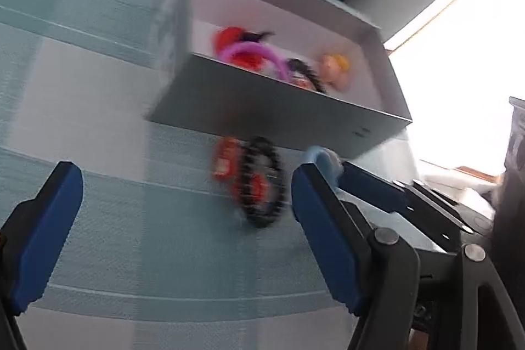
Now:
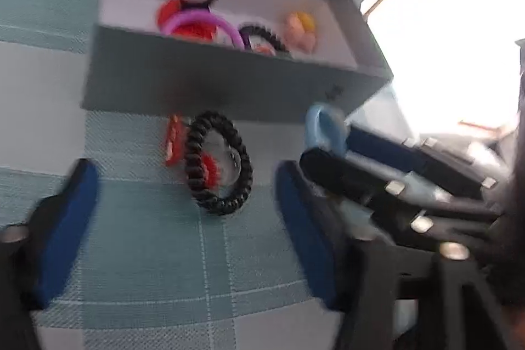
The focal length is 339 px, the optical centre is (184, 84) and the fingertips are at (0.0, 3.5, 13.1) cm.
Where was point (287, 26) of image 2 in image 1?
[324, 65]
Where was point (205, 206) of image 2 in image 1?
[249, 218]
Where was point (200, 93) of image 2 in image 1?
[256, 120]
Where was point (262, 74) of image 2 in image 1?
[308, 109]
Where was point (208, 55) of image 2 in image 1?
[274, 90]
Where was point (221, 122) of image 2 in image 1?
[269, 147]
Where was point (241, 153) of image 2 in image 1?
[279, 175]
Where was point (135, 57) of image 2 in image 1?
[211, 82]
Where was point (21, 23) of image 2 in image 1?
[88, 29]
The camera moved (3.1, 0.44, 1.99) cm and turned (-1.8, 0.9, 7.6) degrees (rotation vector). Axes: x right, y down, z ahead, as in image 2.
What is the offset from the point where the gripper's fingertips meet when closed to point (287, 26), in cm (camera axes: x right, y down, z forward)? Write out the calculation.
Same point in image 1: (324, 65)
Lens distortion: too large to triangulate
Depth by eye ≈ 24.9 cm
Right of the camera ≈ 7.9 cm
Down from the camera ≈ -4.4 cm
From the fingertips = (right, down, depth) - fingertips = (7.9, -4.4, 24.9) - (0.0, 3.5, 13.1) = (7.9, -7.9, 11.8) cm
If I closed now, would that point be between the fingertips? no
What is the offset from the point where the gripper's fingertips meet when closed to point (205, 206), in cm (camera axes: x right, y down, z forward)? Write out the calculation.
Same point in image 1: (249, 218)
Lens distortion: too large to triangulate
Depth by eye ≈ 15.0 cm
Right of the camera ≈ 0.9 cm
Down from the camera ≈ 5.7 cm
From the fingertips = (right, down, depth) - fingertips = (0.9, 5.7, 15.0) - (0.0, 3.5, 13.1) = (0.9, 2.2, 1.9) cm
If I closed now, would that point be between the fingertips? no
